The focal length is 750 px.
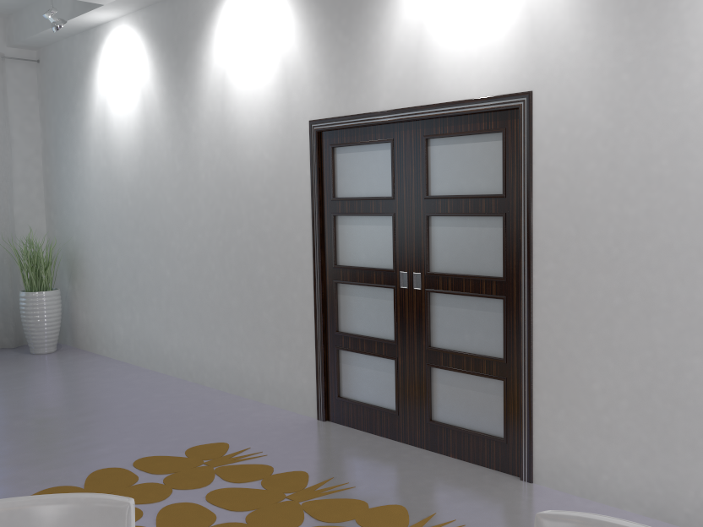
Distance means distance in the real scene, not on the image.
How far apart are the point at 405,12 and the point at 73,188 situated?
15.7ft

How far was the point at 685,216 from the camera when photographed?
3256 millimetres

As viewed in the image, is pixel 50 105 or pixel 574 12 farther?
pixel 50 105

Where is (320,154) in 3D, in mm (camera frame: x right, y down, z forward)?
(-206, -734, 5041)

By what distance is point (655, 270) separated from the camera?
338cm

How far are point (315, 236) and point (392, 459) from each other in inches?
62.6

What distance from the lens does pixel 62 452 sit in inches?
186

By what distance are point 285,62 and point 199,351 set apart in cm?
253

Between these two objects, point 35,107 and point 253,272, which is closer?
point 253,272

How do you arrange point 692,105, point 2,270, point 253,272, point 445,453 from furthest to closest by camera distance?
1. point 2,270
2. point 253,272
3. point 445,453
4. point 692,105

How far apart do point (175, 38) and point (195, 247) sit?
1.72 m

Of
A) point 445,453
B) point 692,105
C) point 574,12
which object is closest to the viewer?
point 692,105

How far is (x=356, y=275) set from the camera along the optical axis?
4870 mm

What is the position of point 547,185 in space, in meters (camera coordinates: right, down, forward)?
(0.99, -0.40, 3.76)

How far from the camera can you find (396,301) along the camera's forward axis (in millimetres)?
4627

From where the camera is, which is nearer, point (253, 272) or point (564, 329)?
point (564, 329)

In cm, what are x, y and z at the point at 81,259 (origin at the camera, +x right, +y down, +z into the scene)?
(-279, -4, 787)

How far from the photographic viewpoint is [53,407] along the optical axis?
18.9 feet

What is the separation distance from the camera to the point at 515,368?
4.01 m

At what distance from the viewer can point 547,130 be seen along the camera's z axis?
3.74m

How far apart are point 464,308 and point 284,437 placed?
1515 mm

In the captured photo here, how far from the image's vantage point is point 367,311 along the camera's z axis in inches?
191

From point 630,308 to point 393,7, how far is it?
2248 millimetres
